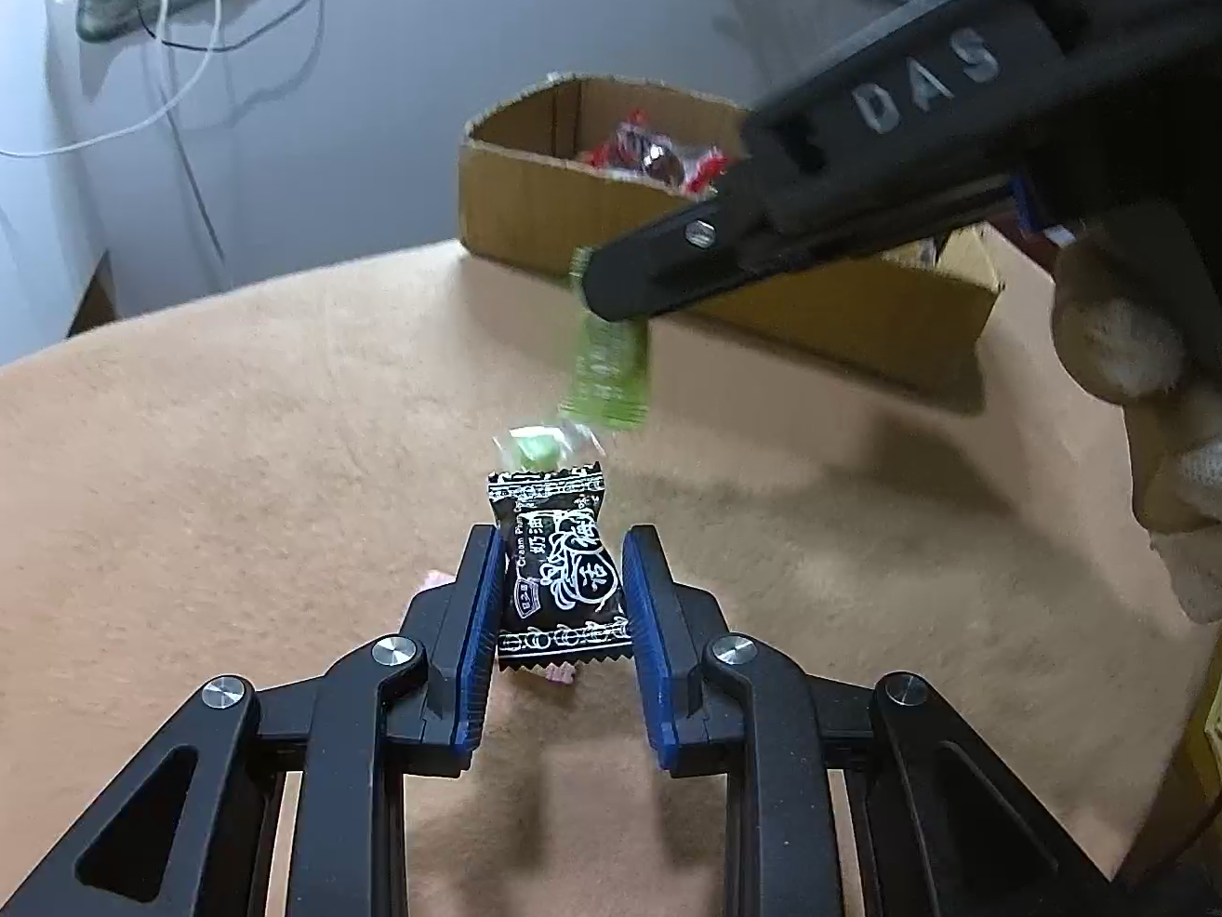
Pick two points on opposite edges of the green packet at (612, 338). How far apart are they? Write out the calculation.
Actual size ≈ 1.7 cm
Edges: (578, 336), (648, 342)
Size in the image = √((648 − 578)² + (342 − 336)²) = 70 px
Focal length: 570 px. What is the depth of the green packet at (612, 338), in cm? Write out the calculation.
Distance = focal length × actual size / size in the image = 570 × 1.7 / 70 = 13.8 cm
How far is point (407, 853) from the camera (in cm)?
10.3
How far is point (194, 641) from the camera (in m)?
0.134
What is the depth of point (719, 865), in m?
0.105
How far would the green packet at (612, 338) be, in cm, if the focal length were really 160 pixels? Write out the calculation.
Distance = focal length × actual size / size in the image = 160 × 1.7 / 70 = 3.9 cm
